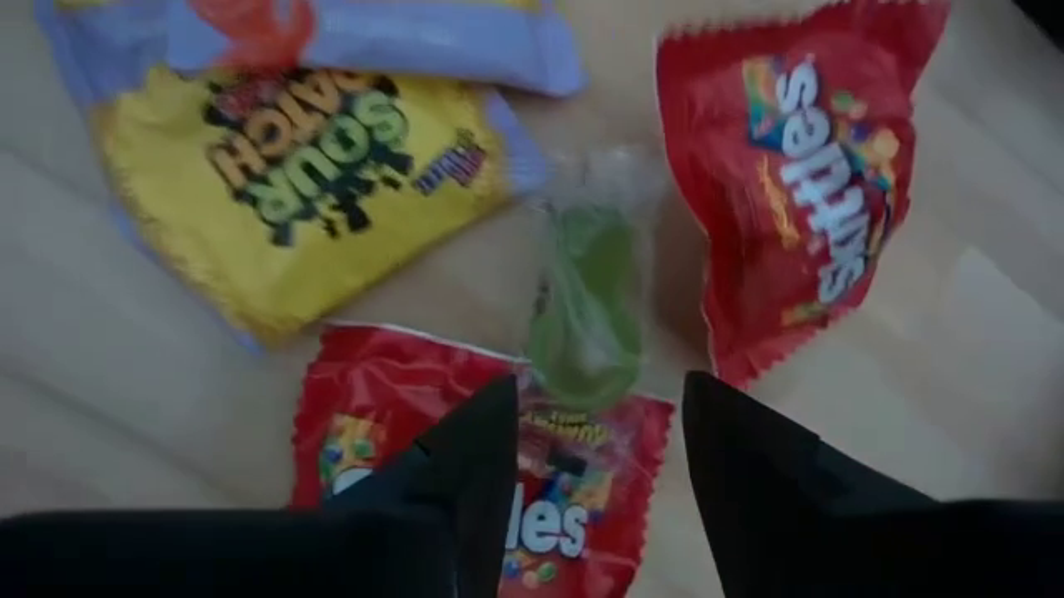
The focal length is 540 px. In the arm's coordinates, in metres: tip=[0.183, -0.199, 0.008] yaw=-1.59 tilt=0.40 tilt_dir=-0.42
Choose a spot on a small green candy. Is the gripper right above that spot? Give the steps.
Small green candy: at (586, 308)
Spot straight below the gripper: (578, 386)
Error right in the image ~ 0.002 m
Error up in the image ~ 0.017 m
Image right, in the arm's axes = (cos(yaw), sin(yaw)) = (cos(-1.59), sin(-1.59)) = (-0.019, -1.000)
Image up, in the arm's axes = (-sin(yaw), cos(yaw)) = (1.000, -0.019)
Move = error right * image right + error up * image up = 0.002 * (-0.019, -1.000) + 0.017 * (1.000, -0.019) = (0.017, -0.002) m
Target = tip + move = (0.183, -0.199) + (0.017, -0.002) = (0.200, -0.201) m
Distance to move = sqrt(0.017**2 + (-0.002)**2) = 0.017 m
Lined up (within 0.02 m)? 0.017 < 0.02, so yes
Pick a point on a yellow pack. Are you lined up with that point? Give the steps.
Yellow pack: at (308, 166)
Spot straight below the gripper: (578, 386)
Error right in the image ~ -0.058 m
Error up in the image ~ 0.047 m
Image right, in the arm's axes = (cos(yaw), sin(yaw)) = (cos(-1.59), sin(-1.59)) = (-0.019, -1.000)
Image up, in the arm's axes = (-sin(yaw), cos(yaw)) = (1.000, -0.019)
Move = error right * image right + error up * image up = -0.058 * (-0.019, -1.000) + 0.047 * (1.000, -0.019) = (0.048, 0.057) m
Target = tip + move = (0.183, -0.199) + (0.048, 0.057) = (0.231, -0.142) m
Distance to move = sqrt(0.048**2 + 0.057**2) = 0.075 m
Lined up (within 0.02 m)? 0.075 >= 0.02, so no
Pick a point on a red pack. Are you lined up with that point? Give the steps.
Red pack: at (805, 183)
Spot straight below the gripper: (578, 386)
Error right in the image ~ 0.041 m
Error up in the image ~ 0.042 m
Image right, in the arm's axes = (cos(yaw), sin(yaw)) = (cos(-1.59), sin(-1.59)) = (-0.019, -1.000)
Image up, in the arm's axes = (-sin(yaw), cos(yaw)) = (1.000, -0.019)
Move = error right * image right + error up * image up = 0.041 * (-0.019, -1.000) + 0.042 * (1.000, -0.019) = (0.041, -0.042) m
Target = tip + move = (0.183, -0.199) + (0.041, -0.042) = (0.224, -0.241) m
Distance to move = sqrt(0.041**2 + (-0.042)**2) = 0.059 m
Lined up (within 0.02 m)? 0.059 >= 0.02, so no
